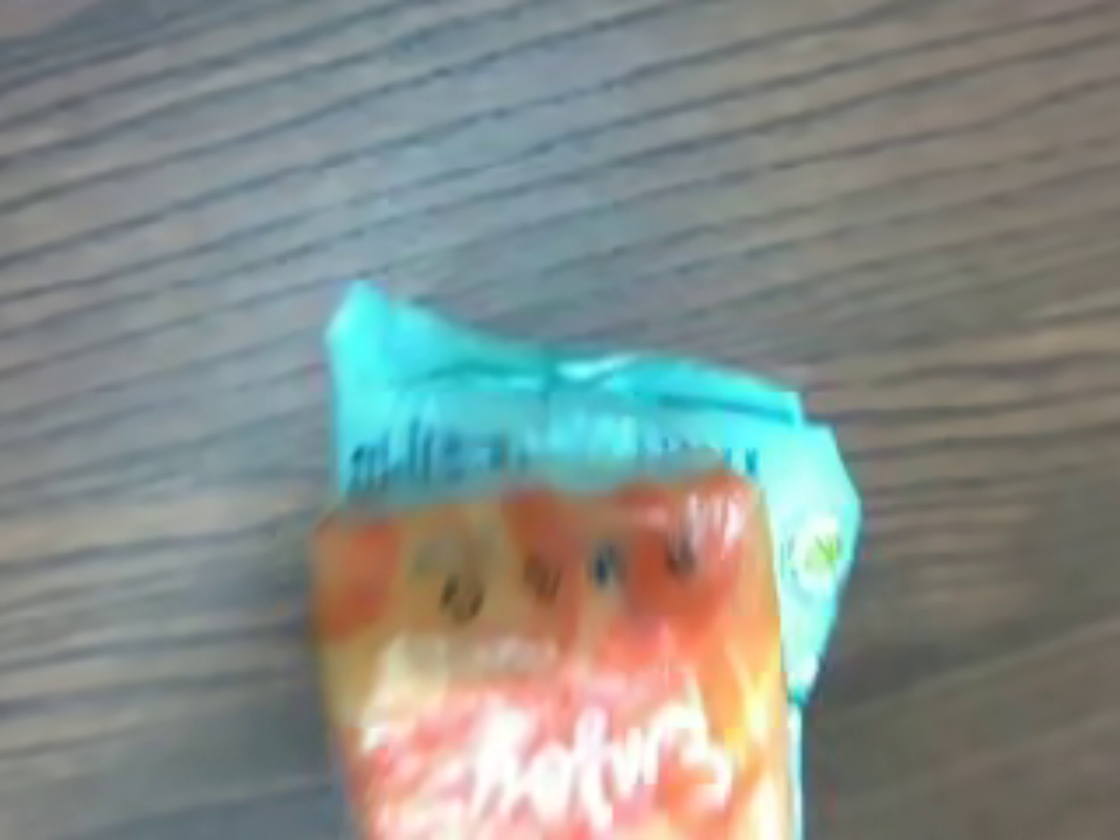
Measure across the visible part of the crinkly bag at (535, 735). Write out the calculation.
Real size ≈ 5.6 cm
Endpoints: (329, 722), (797, 752)
Apparent size = √((797 - 329)² + (752 - 722)²) = 469 px
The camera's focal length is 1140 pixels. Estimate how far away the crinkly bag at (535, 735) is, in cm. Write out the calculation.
Depth = focal length · real size / apparent size = 1140 · 5.6 / 469 = 13.6 cm
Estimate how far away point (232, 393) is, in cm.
25.0
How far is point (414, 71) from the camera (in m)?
0.25
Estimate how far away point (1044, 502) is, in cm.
28.4
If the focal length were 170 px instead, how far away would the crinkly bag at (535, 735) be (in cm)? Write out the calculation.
Depth = focal length · real size / apparent size = 170 · 5.6 / 469 = 2.0 cm
